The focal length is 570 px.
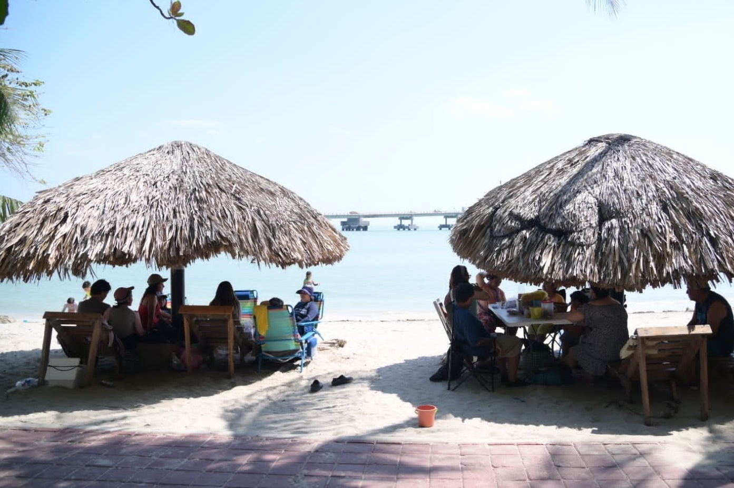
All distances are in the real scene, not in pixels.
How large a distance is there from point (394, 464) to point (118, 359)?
3.77 meters

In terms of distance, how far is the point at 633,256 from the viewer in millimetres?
4734

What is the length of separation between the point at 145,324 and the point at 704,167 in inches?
251

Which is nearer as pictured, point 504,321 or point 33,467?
point 33,467

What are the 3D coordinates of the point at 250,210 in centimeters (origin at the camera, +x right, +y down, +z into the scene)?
(-131, -37, 637)

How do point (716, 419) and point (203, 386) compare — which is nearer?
point (716, 419)

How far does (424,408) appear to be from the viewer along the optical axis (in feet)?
15.0

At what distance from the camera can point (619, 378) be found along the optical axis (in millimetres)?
5004

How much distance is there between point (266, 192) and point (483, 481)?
4635 mm

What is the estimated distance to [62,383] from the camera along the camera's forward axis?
5.73 metres

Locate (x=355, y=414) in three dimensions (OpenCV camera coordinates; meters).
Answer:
(-0.10, 1.50, 4.98)

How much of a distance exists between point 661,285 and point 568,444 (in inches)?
73.9

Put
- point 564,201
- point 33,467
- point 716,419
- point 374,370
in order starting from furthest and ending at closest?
point 374,370
point 564,201
point 716,419
point 33,467

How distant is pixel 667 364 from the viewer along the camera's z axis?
15.4 feet

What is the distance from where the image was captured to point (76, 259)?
18.3 feet

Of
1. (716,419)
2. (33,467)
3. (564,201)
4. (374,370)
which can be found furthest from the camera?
(374,370)

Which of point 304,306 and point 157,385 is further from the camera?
point 304,306

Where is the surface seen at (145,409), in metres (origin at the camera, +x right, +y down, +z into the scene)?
(-2.03, 1.52, 5.19)

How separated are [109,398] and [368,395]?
2520mm

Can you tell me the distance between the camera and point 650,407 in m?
4.75

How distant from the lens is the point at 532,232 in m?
5.37

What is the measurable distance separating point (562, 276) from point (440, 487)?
230 centimetres

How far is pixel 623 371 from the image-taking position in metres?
4.95
